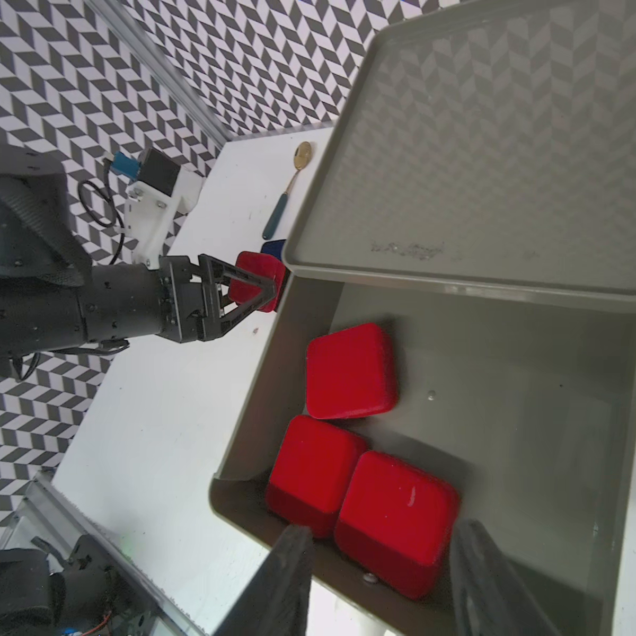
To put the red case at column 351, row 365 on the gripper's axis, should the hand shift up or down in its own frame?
It's down in the gripper's frame.
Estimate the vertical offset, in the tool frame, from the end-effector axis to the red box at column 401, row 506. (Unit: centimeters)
It's 7.2 cm down in the gripper's frame.
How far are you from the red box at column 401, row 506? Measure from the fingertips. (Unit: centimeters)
Around 10.0 cm, I'd say.
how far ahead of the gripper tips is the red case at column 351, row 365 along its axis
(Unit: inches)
Approx. 5.1 in.
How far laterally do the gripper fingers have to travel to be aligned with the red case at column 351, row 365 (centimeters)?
1.1 cm to the left or so.
